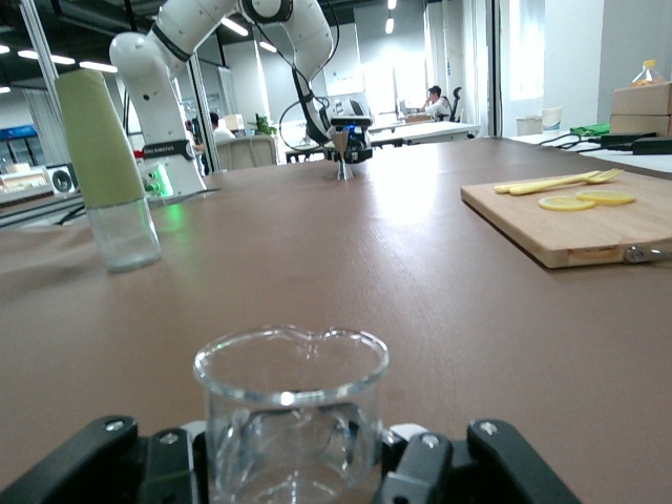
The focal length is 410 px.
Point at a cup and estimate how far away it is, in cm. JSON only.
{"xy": [291, 404], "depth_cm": 11.6}
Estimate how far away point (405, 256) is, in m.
0.422
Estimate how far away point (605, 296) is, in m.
0.287
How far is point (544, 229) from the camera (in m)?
0.392
